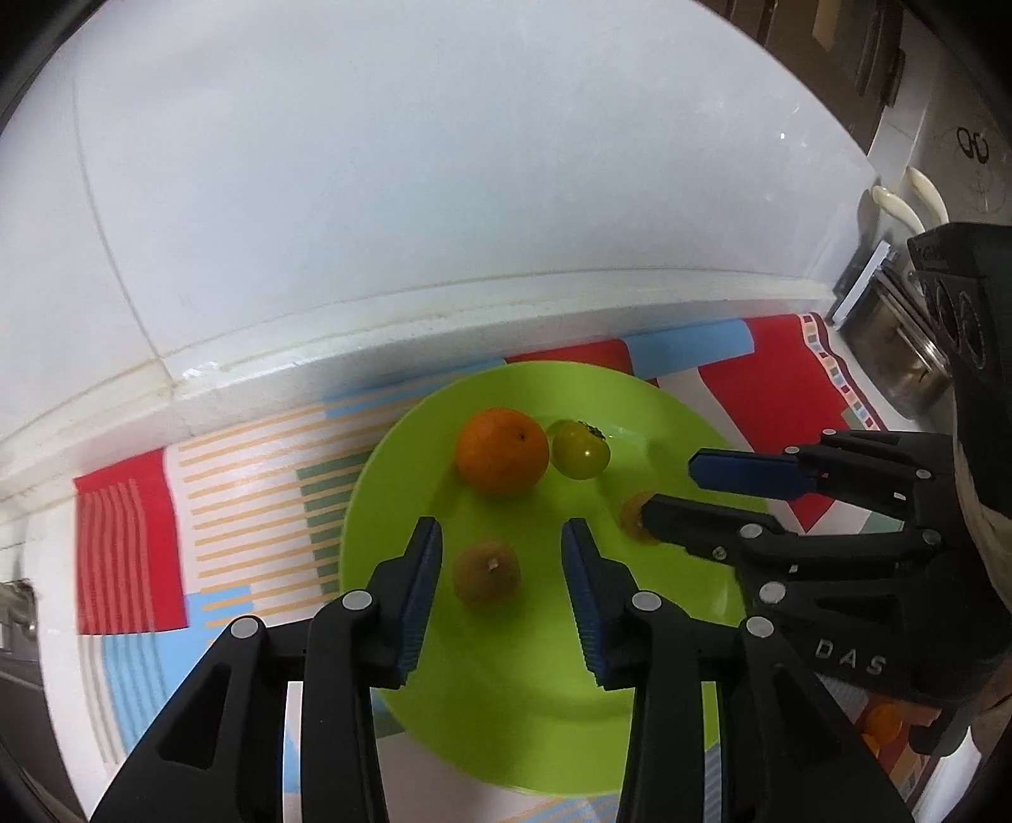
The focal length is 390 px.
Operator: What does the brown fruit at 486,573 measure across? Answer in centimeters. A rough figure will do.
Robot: ~3 cm.
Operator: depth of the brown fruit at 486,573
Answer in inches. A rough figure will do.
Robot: ~5 in.
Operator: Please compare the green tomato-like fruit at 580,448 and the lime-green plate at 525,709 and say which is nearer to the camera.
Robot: The lime-green plate.
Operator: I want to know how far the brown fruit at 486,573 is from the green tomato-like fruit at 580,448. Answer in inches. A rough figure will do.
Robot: ~3 in.
